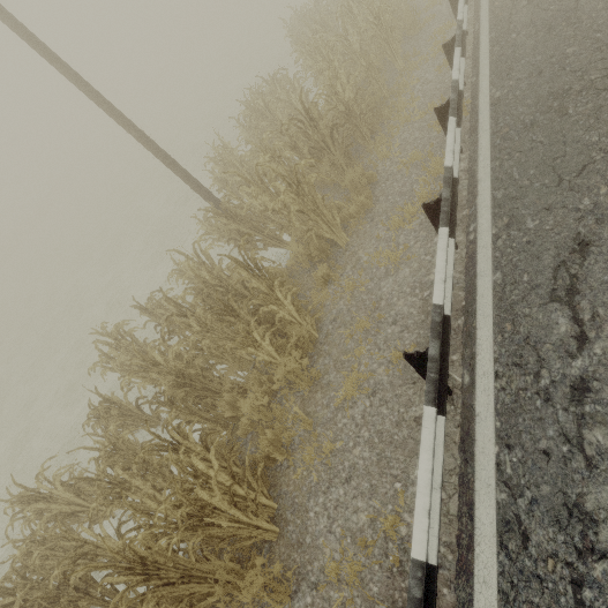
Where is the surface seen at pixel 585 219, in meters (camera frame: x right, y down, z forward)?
(2.96, -0.91, 4.01)

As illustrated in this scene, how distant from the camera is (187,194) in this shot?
51.0 feet

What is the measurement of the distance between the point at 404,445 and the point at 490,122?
5008 millimetres

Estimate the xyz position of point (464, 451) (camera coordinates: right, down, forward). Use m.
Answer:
(1.49, 1.37, 3.66)

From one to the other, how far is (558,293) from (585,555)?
218 centimetres

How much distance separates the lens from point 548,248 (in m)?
4.10

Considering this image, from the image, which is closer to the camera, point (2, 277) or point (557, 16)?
point (557, 16)

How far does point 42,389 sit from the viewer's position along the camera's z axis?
13.5 m

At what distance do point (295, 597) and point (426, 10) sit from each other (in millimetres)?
13167

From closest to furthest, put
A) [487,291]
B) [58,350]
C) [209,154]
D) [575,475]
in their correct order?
1. [575,475]
2. [487,291]
3. [58,350]
4. [209,154]

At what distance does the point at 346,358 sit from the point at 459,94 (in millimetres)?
4347

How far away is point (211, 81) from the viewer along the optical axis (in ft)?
100

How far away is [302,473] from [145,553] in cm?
183

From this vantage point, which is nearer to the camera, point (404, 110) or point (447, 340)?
point (447, 340)

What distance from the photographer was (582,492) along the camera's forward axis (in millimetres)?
2964

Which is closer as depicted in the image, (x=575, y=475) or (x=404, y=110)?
(x=575, y=475)

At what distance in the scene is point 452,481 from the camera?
3631mm

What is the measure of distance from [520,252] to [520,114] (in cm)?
259

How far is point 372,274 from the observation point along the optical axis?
5759 mm

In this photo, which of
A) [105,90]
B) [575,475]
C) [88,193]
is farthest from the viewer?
[105,90]
